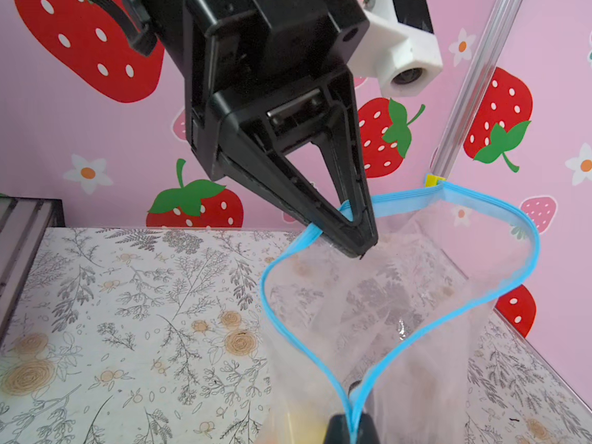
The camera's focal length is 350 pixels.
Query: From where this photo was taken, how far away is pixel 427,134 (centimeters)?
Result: 76.4 cm.
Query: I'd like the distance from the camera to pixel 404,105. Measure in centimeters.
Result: 71.0 cm.
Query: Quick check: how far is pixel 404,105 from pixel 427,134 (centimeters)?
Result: 9.9 cm.
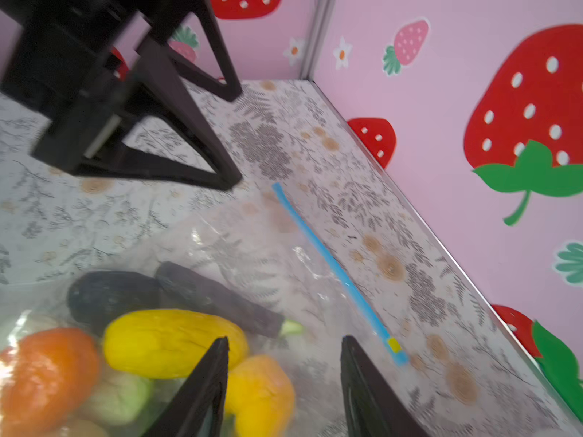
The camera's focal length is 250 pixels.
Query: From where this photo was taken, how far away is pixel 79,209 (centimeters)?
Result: 30.5 cm.
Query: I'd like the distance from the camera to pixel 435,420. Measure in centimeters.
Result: 27.7 cm.
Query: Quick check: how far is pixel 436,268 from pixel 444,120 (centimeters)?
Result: 23.0 cm.
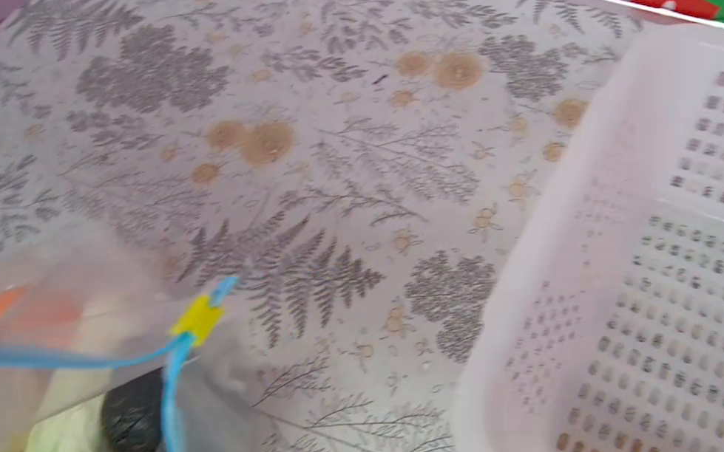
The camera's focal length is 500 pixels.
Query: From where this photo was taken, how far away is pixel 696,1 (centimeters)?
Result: 42.2 cm.
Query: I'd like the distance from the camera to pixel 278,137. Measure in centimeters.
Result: 45.3 cm.
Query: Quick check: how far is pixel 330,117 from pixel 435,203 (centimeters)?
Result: 12.8 cm.
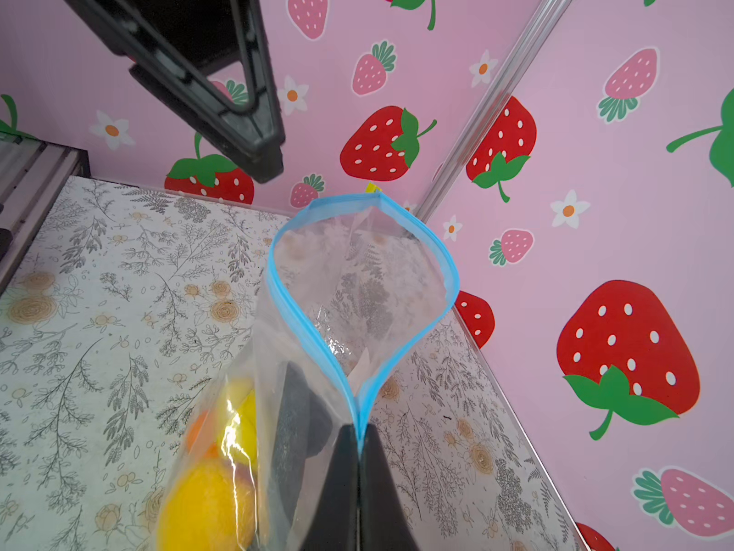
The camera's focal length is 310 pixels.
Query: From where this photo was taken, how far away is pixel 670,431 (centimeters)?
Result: 42.0 cm.
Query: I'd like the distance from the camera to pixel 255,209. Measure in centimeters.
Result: 65.5 cm.
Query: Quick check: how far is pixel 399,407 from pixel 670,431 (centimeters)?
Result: 35.3 cm.
